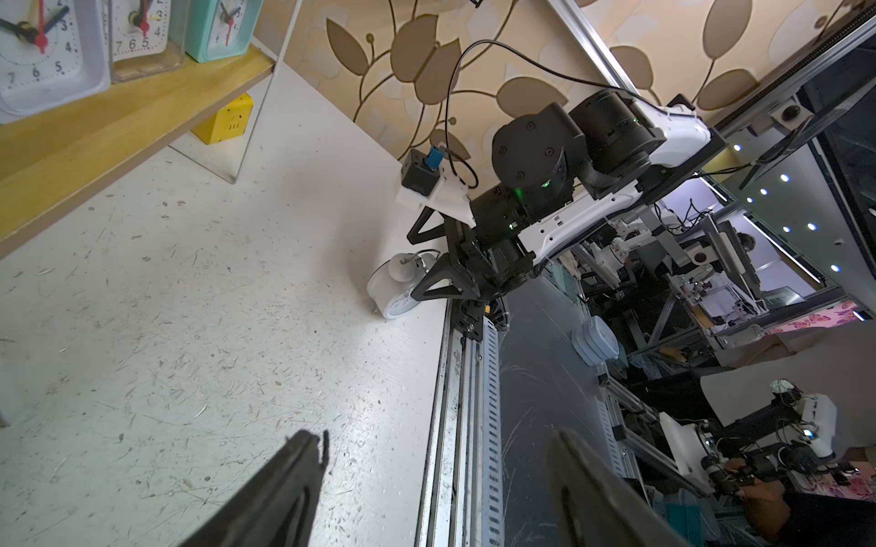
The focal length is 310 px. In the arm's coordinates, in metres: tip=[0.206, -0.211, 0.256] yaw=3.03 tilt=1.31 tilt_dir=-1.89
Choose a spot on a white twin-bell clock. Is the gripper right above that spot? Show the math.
White twin-bell clock: at (391, 293)
Going straight down, the gripper lands at: (243, 533)
Error right in the image ≈ 0.072 m
Error up in the image ≈ 0.225 m
Image right, in the arm's axes = (cos(yaw), sin(yaw)) = (cos(3.03), sin(3.03)) = (-0.994, 0.111)
Image up, in the arm's axes = (-sin(yaw), cos(yaw)) = (-0.111, -0.994)
Move = error right × image right + error up × image up = 0.072 × (-0.994, 0.111) + 0.225 × (-0.111, -0.994) = (-0.097, -0.216) m
Goal = tip + move = (0.206, -0.211) + (-0.097, -0.216) = (0.109, -0.427) m
Length of the move = √((-0.097)² + (-0.216)²) = 0.237 m
Lined up (within 0.02 m)? 0.237 ≥ 0.02, so no
